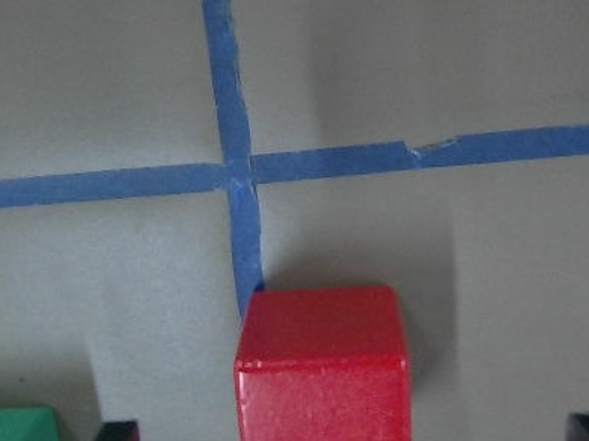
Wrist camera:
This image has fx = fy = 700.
Taking depth into account, the spot at column 464, row 41 and the spot at column 314, row 72 are 47 mm apart.
Taking depth into account, the spot at column 208, row 355 and the spot at column 6, row 172 are 93 mm apart.
Taking depth into account, the spot at column 550, row 35 and the spot at column 473, row 38 are 23 mm apart.
Measured from the camera, the spot at column 314, row 72 is 216 mm away.
